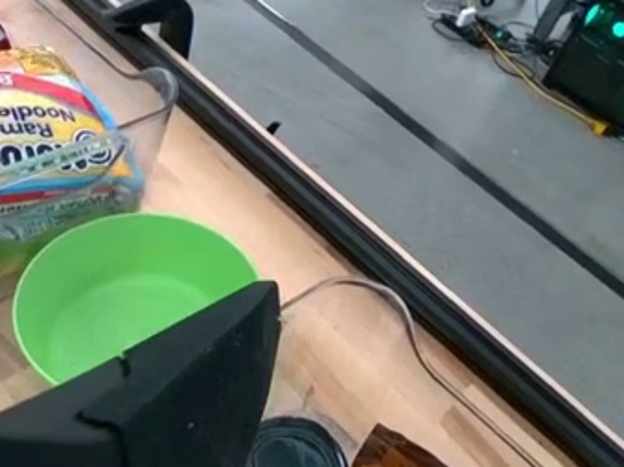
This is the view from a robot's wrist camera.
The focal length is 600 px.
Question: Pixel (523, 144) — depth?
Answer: From the lens, pixel (523, 144) is about 231 cm away.

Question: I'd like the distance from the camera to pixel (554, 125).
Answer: Seen from the camera, pixel (554, 125) lies at a depth of 249 cm.

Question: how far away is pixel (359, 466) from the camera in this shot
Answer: Measured from the camera, pixel (359, 466) is 25 cm away.

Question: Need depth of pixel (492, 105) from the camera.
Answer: The range from the camera to pixel (492, 105) is 245 cm.

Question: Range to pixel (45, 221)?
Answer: The camera is separated from pixel (45, 221) by 34 cm.

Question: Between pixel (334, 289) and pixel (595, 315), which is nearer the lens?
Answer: Of pixel (595, 315) and pixel (334, 289), the one in front from the camera's view is pixel (334, 289).

